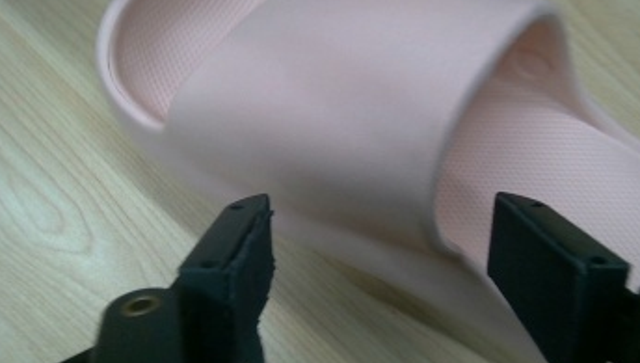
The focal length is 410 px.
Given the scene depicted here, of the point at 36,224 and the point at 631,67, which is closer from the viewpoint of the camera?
the point at 36,224

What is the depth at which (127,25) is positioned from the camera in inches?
6.87

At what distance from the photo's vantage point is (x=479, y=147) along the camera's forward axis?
0.169 metres

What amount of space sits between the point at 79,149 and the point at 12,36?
2.43 inches

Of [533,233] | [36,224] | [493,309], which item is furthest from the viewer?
[36,224]

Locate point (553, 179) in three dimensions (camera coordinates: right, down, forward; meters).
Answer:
(0.099, -0.001, 0.164)

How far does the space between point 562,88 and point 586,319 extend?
0.134 m

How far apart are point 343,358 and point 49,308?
4.31 inches

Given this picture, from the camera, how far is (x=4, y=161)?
16.8 cm

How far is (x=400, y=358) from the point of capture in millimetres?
147

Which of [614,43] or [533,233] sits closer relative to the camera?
[533,233]

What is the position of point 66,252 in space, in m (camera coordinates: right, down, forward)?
(-0.096, 0.027, 0.158)

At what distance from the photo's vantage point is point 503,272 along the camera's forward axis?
0.302 feet

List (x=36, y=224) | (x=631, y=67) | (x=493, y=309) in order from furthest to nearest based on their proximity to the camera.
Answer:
(x=631, y=67) > (x=36, y=224) > (x=493, y=309)

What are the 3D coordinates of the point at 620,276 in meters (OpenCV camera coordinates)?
(0.051, 0.016, 0.064)

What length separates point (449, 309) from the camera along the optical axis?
0.497 ft

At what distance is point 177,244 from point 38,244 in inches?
2.04

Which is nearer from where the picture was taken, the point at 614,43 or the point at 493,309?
the point at 493,309

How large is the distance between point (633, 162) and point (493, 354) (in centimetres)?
10.1

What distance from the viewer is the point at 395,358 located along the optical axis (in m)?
0.147

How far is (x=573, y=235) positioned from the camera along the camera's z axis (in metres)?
0.075

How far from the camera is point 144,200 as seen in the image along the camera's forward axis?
0.164 meters

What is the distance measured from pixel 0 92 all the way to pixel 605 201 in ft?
0.837
